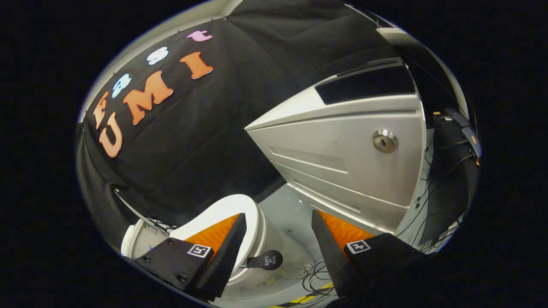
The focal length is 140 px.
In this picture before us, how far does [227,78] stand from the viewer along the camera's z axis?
28.78 inches

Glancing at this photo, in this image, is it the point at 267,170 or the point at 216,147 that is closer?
the point at 216,147

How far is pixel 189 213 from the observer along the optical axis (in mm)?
882

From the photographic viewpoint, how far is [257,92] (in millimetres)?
841

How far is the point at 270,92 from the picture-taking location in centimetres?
87.8

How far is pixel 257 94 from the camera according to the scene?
0.845 m

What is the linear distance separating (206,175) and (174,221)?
682 millimetres

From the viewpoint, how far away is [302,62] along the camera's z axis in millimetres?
728

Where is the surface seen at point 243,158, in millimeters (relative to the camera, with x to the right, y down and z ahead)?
(-234, -10, 926)

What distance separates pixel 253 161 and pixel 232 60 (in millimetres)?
858

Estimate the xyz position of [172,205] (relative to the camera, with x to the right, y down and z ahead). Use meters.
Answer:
(-0.830, 0.413, 0.814)

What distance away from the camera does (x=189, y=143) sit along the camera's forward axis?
75.2 centimetres

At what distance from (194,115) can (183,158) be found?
323mm

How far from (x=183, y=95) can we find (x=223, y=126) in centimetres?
37.9

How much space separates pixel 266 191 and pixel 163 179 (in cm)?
79.1

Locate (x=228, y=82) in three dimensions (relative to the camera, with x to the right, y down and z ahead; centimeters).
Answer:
(-32.4, -57.6, 74.4)

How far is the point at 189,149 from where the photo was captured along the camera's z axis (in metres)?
0.763

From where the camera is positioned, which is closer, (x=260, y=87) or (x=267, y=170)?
(x=260, y=87)

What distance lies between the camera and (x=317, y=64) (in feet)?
2.255

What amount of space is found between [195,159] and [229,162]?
23.4 centimetres

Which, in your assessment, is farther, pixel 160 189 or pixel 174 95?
pixel 160 189
